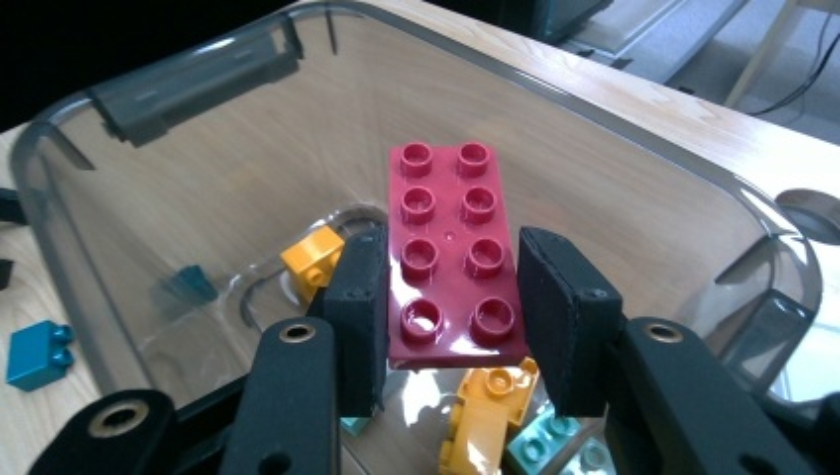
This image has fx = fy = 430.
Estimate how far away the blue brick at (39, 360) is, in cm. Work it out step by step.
Physical span ≈ 3.4 cm
Endpoints: (39, 323), (39, 386)
Apparent span = 386 − 323 = 63 px
Distance from the camera = focal length × physical span / apparent span = 430 × 3.4 / 63 = 23.2 cm
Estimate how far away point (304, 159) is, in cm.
26.2
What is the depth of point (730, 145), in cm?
32.5
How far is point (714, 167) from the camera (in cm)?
13.2
